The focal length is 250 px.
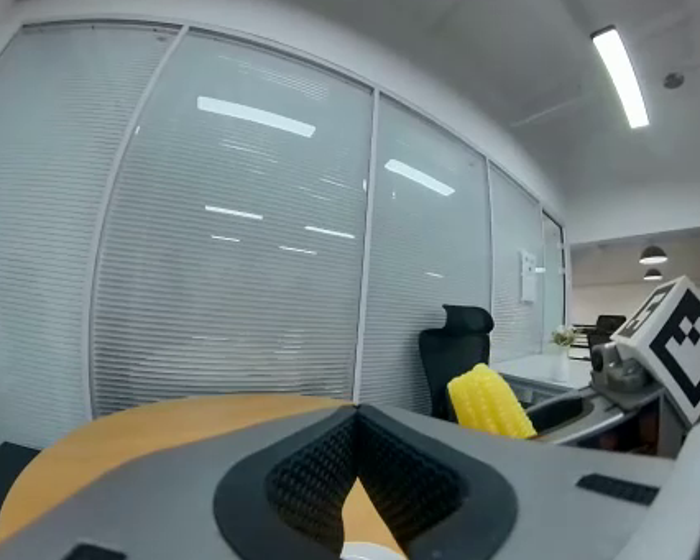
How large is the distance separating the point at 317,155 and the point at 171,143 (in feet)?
2.057

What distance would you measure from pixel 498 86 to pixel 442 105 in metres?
1.354

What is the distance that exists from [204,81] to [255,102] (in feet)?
0.850

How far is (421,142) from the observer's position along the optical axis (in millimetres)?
1413

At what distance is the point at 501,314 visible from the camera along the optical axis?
1.702 meters

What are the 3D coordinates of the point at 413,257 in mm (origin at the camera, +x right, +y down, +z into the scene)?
(336, -124, 1292)

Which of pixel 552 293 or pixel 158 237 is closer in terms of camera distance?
pixel 158 237

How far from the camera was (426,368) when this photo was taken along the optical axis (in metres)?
1.142

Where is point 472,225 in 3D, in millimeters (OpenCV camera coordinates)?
(840, -378, 1584)

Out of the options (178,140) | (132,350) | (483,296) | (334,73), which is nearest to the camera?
(132,350)

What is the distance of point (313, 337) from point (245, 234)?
50.0 centimetres

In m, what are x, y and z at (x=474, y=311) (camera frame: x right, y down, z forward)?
(0.679, 0.169, 1.263)

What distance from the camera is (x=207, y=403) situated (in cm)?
75.1

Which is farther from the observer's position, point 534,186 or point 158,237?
point 534,186

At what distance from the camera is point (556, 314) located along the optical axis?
7.864ft

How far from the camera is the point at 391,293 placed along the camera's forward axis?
1.206 metres

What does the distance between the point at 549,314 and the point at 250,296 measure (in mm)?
2929

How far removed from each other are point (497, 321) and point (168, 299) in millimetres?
1963

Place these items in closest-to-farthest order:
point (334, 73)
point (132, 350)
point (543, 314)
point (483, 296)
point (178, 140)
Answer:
1. point (132, 350)
2. point (178, 140)
3. point (334, 73)
4. point (483, 296)
5. point (543, 314)

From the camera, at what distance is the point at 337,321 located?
3.531ft

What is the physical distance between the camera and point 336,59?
117.9 cm

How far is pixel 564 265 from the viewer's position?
8.635ft

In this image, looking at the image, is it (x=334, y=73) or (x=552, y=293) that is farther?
(x=552, y=293)
